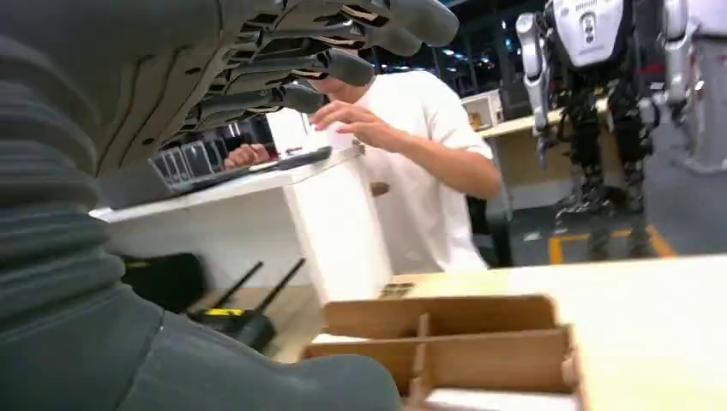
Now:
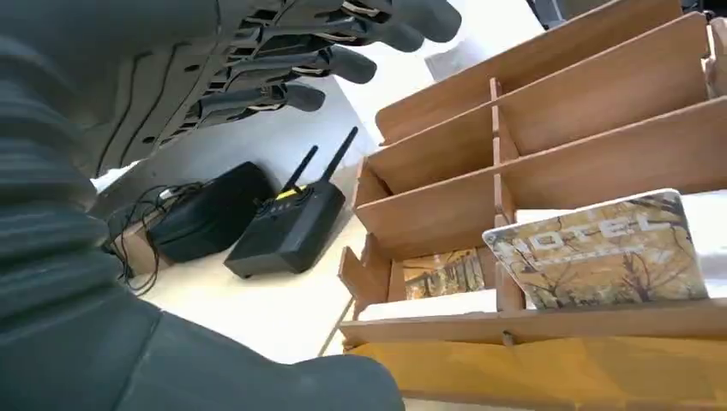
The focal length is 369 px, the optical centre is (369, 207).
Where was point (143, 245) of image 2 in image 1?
hidden
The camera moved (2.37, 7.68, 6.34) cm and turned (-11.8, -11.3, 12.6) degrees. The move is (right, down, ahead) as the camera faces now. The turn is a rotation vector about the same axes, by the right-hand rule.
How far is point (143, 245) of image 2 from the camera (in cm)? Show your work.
Same point in image 1: hidden, so can't triangulate
Depth ≈ 78.9 cm
